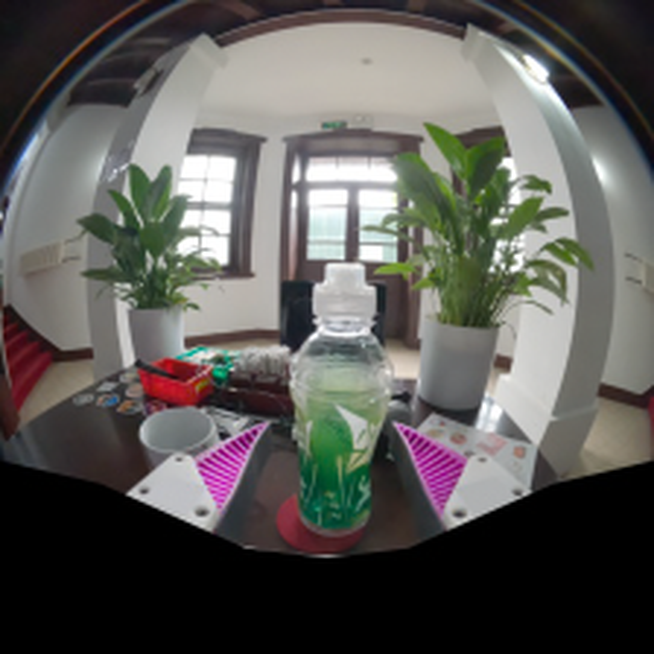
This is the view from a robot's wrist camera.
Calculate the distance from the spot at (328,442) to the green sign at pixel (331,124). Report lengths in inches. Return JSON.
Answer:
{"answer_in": 145.2}
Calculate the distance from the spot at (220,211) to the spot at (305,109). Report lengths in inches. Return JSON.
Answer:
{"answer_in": 71.4}
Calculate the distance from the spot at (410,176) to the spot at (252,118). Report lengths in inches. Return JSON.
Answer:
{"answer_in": 142.4}
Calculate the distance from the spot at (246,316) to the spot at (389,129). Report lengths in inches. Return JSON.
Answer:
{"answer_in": 125.5}
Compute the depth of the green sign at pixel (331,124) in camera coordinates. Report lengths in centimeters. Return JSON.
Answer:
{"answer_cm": 259.4}
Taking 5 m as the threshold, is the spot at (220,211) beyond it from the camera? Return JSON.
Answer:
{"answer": false}
